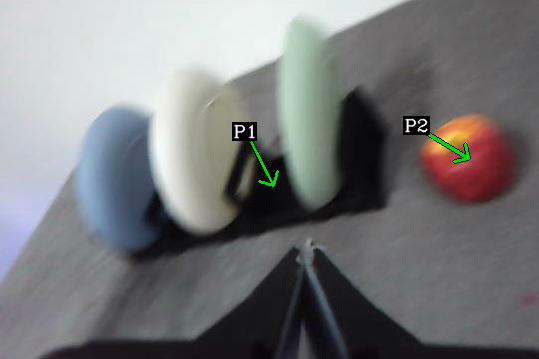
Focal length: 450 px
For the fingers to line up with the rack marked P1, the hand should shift 46 mm to the left.
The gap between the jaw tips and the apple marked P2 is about 276 mm.
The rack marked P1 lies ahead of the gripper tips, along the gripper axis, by 415 mm.
